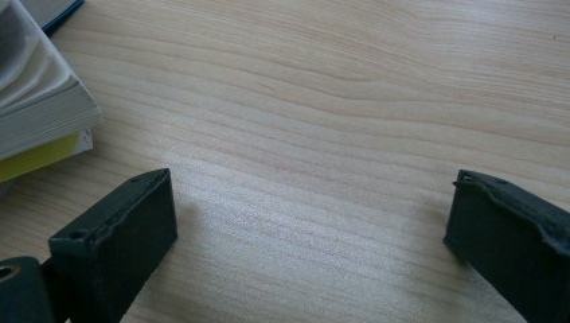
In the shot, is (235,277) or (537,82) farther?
(537,82)

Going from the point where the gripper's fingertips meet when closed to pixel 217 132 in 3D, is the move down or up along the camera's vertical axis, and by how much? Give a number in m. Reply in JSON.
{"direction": "up", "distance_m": 0.018}

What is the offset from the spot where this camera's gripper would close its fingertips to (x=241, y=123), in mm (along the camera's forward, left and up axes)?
(4, 26, 22)

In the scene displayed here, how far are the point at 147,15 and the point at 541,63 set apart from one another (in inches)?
7.30

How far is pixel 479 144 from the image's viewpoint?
11.1 centimetres

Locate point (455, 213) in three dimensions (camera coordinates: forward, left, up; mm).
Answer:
(80, -47, -14)

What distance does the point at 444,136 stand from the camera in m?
0.113

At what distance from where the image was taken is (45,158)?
3.45 inches

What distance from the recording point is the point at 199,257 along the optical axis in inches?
3.69

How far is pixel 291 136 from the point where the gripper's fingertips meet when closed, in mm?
17

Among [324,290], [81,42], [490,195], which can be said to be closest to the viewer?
[490,195]

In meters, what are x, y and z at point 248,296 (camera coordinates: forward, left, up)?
(0.089, 0.011, -0.041)

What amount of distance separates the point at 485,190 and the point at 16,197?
14.8cm

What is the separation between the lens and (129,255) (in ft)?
0.211

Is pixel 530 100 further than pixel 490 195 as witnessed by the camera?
Yes

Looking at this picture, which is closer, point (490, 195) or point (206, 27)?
point (490, 195)

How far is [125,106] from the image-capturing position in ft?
0.395

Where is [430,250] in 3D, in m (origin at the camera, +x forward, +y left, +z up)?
(0.094, -0.047, -0.029)

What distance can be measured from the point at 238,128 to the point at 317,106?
0.109ft

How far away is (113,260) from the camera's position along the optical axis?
59 millimetres

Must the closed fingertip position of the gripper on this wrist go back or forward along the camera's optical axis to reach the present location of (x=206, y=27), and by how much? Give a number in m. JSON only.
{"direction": "forward", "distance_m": 0.028}

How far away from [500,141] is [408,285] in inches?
2.66

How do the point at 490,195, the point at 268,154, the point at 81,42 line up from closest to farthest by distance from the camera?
the point at 490,195
the point at 268,154
the point at 81,42

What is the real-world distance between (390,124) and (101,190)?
111 mm

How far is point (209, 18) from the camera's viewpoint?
14.4 centimetres

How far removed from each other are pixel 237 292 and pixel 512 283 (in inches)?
2.79

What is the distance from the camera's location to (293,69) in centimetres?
12.8
